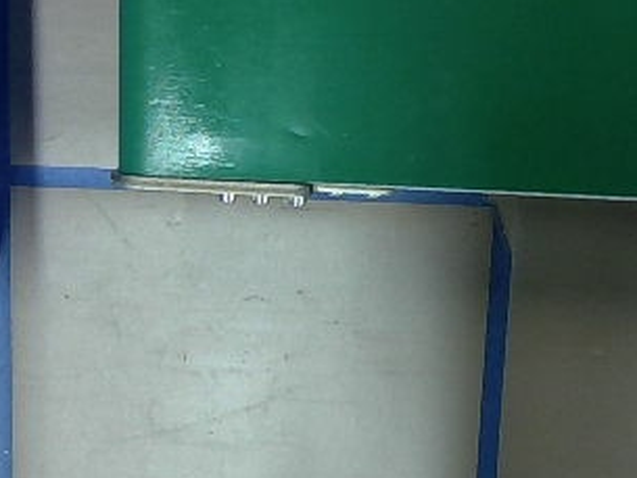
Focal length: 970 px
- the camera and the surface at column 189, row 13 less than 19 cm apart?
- nope
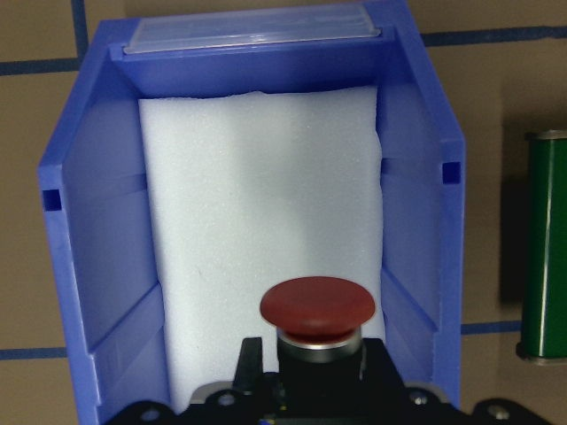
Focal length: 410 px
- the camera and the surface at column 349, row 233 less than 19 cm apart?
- nope
